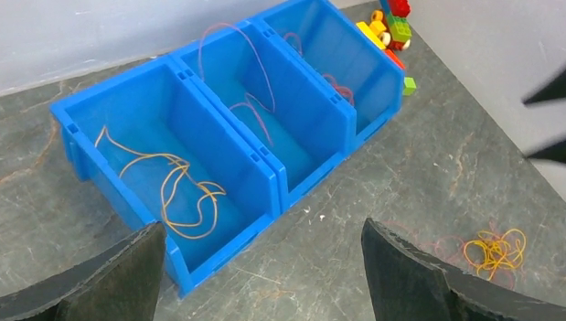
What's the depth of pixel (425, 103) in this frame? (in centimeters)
79.7 centimeters or so.

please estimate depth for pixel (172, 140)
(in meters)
0.551 meters, roughly.

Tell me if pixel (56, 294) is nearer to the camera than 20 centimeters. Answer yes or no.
Yes.

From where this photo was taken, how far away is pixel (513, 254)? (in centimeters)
The depth is 67.9 centimeters.

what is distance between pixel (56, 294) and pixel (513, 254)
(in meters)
Roughly 0.758 meters.

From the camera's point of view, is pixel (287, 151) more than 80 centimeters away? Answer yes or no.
No.

